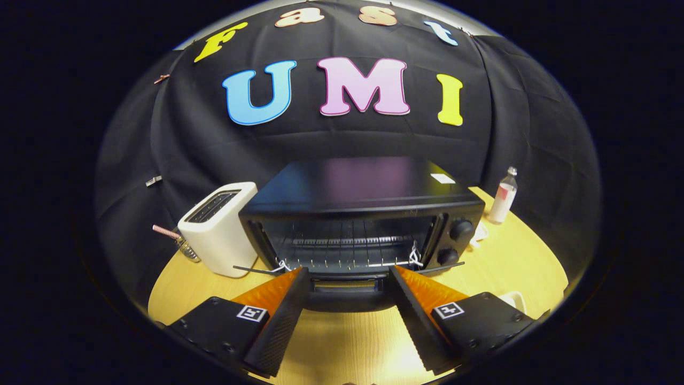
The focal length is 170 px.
<question>what is distance of the white slot toaster at (219, 235) to the camera
(Unit: inches) Reply in plain English.</question>
<answer>Maybe 8.3in.</answer>
<question>Find the depth of point (325, 188). (Unit: inches) Reply in plain English.</question>
<answer>I'd say 9.0in.</answer>
<question>Say the depth of the black toaster oven at (363, 198). (Unit: inches) Reply in plain English.</question>
<answer>Roughly 7.8in.</answer>
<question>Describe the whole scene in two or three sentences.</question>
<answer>Through a round fisheye view, a black toaster oven sits on a light wooden table between a white toaster on the left and a bottle on the right. Two gripper jaws with orange parts and black-and-white markers reach in from the bottom. Behind the table hangs a black cloth decorated with colourful letters spelling "Fast UMI".</answer>
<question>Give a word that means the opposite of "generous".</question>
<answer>Stingy</answer>
<question>When you look at this photo, can you tell me which of the two, point (444, 110) or point (474, 289), is positioned farther away from the camera that took it? Reply in plain English.</question>
<answer>My answer is point (444, 110).</answer>
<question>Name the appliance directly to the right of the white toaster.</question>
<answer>The black toaster oven</answer>
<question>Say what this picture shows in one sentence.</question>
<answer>A two-jawed gripper reaches toward a black toaster oven on a wooden table, with a white toaster and a bottle nearby and colourful letters on a black cloth behind.</answer>
